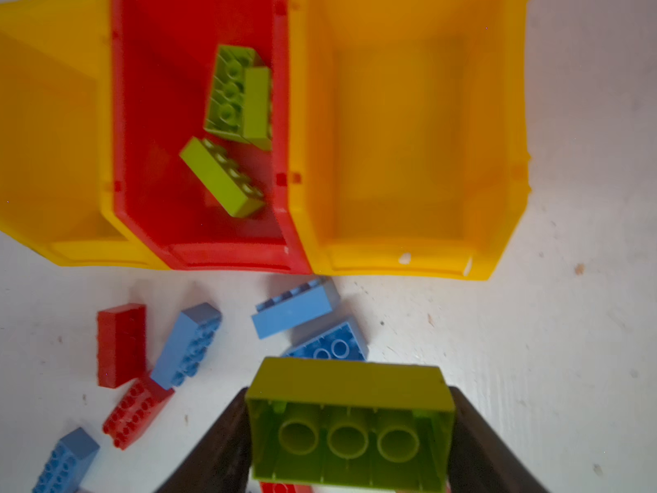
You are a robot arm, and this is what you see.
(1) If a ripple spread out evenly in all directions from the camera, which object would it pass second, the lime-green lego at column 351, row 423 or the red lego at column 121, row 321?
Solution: the red lego
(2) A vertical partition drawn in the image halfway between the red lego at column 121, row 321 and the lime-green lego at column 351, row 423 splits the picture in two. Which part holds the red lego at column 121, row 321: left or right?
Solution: left
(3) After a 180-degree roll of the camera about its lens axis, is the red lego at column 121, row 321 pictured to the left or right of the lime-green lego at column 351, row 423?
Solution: right
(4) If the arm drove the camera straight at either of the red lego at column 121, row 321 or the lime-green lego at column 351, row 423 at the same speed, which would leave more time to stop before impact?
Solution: the red lego
